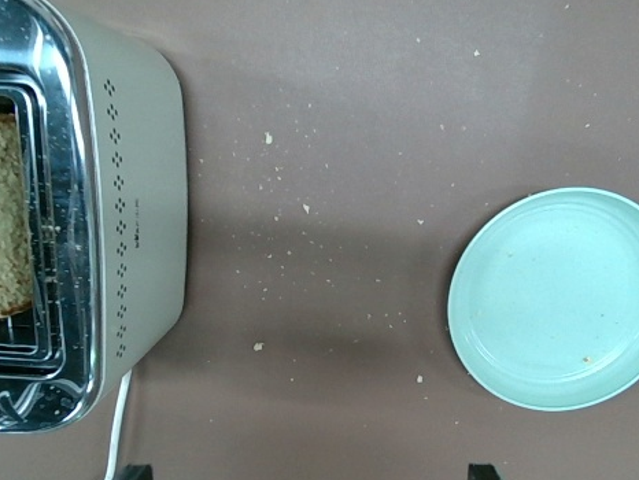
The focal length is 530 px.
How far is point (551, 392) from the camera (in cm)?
48.1
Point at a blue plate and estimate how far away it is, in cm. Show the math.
Pixel: (565, 299)
Edges: (565, 188), (565, 409)
Apparent span = 409 - 188 = 221 px
Real span ~ 19.9 cm
Distance from the camera = focal length * real span / apparent span = 530 * 19.9 / 221 = 47.7 cm
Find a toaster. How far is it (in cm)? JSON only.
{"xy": [92, 98], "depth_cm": 27.3}
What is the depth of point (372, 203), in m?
0.45
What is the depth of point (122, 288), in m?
0.32
